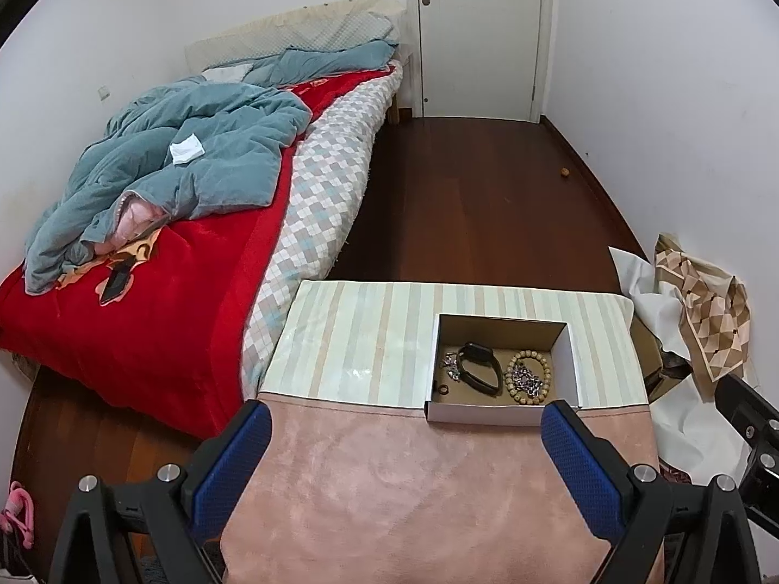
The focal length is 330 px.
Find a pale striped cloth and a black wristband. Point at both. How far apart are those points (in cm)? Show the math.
Pale striped cloth: pixel (354, 342), depth: about 48.6 cm
Black wristband: pixel (472, 352), depth: about 44.1 cm
Difference in the image plane: about 16.6 cm
Depth difference = 48.6 - 44.1 = 4.5 cm
Distance = sqrt(difference in the image plane^2 + depth difference^2) = sqrt(16.6^2 + 4.5^2) = 17.2 cm
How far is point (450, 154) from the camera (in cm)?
175.9
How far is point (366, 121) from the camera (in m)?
1.036
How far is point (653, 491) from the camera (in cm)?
5.5
